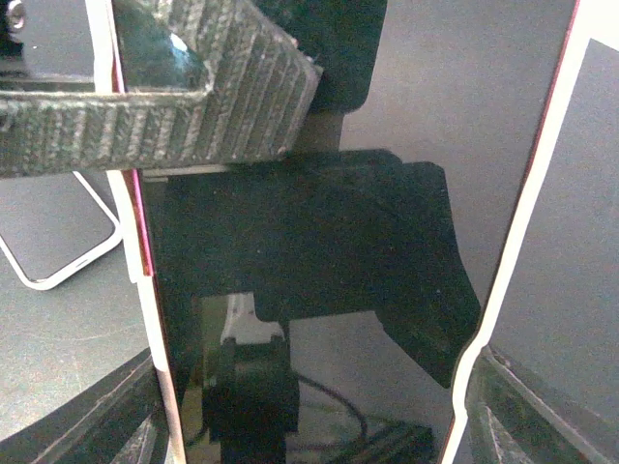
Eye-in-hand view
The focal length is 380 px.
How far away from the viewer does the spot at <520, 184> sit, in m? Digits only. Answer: 0.078
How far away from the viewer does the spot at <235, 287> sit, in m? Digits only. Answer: 0.078
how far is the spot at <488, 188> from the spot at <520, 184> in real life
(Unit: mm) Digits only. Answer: 7
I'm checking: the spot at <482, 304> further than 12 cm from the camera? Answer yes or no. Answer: no
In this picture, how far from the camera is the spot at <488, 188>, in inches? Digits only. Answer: 3.1
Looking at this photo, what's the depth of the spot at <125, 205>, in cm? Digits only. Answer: 6.8
